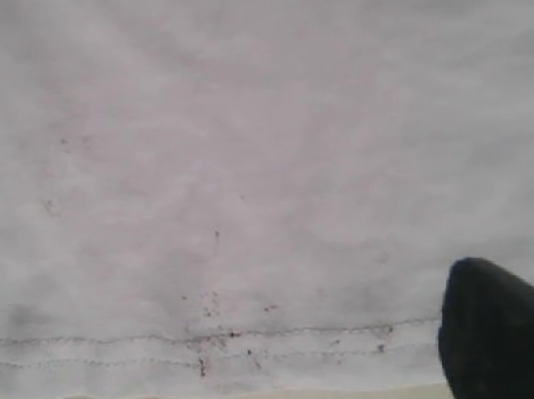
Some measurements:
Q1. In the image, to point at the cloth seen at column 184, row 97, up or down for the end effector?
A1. up

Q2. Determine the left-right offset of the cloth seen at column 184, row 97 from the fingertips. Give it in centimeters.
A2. 0.1 centimeters to the right

